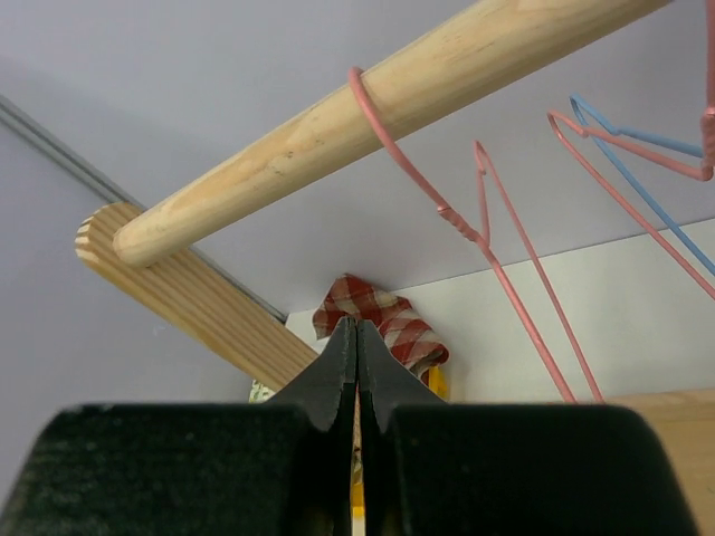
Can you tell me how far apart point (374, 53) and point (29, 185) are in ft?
2.161

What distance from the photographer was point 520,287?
76.6cm

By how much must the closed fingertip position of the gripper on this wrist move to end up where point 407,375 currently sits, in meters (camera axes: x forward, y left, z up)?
(-0.054, -0.012, -0.003)

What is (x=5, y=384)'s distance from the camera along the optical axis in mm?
689

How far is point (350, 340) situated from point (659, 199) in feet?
2.223

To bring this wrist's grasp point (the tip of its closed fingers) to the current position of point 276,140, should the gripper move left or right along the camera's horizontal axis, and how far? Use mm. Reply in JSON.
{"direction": "left", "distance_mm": 34}

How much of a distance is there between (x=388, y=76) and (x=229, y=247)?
860 mm

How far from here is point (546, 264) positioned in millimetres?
762

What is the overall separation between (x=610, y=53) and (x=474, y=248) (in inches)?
14.85

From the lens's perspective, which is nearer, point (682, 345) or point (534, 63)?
point (534, 63)

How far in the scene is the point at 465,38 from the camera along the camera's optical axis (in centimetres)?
13.7

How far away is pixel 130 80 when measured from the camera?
2.150 feet

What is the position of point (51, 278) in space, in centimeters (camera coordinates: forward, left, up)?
(77.0, 55.2, -1.0)

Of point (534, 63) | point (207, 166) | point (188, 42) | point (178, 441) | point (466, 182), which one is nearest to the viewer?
point (178, 441)

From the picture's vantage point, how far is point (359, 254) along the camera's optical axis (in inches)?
34.60

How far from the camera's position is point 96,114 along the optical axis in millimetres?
725

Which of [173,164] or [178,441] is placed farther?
[173,164]

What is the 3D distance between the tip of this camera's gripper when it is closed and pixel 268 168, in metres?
0.084

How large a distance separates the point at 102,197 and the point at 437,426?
99.8 centimetres

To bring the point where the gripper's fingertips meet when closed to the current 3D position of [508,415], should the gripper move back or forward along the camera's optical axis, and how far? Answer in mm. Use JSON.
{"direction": "back", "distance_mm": 115}

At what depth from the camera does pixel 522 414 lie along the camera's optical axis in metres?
0.034

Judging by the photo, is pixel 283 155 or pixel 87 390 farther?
pixel 87 390

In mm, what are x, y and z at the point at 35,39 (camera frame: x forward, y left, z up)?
(631, 476, 340)

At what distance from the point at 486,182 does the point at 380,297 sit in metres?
0.342

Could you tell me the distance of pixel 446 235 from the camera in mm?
782

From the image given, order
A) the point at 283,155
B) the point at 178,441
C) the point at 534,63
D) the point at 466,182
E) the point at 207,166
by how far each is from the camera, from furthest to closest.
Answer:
the point at 207,166, the point at 466,182, the point at 283,155, the point at 534,63, the point at 178,441

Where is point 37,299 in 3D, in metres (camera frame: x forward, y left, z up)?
(0.745, 0.559, -0.046)
